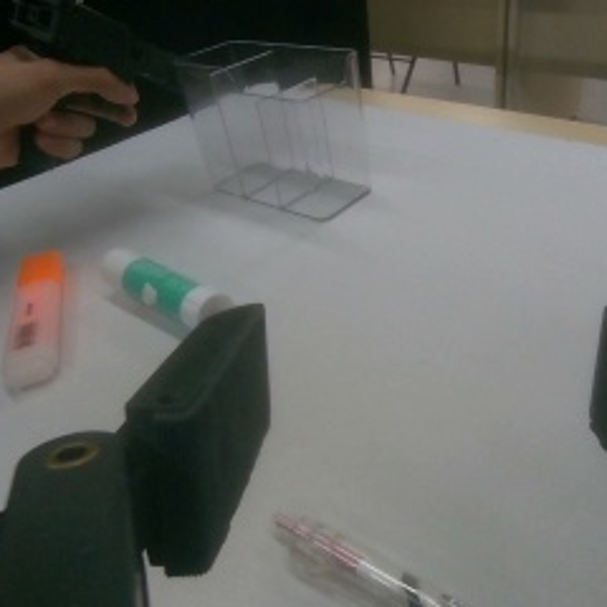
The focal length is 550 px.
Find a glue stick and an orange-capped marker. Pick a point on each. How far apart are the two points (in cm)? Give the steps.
Glue stick: at (168, 292), depth ≈ 29.9 cm
Orange-capped marker: at (29, 362), depth ≈ 28.0 cm
Gap in the image plane ≈ 7.4 cm
Depth gap = 29.9 - 28.0 = 1.9 cm
Total distance = √(gap in the image plane² + depth gap²) = √(7.4² + 1.9²) = 7.6 cm
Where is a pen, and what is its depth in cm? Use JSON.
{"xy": [312, 539], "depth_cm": 19.8}
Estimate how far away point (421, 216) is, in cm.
38.5
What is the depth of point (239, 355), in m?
0.082
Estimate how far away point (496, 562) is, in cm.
18.9
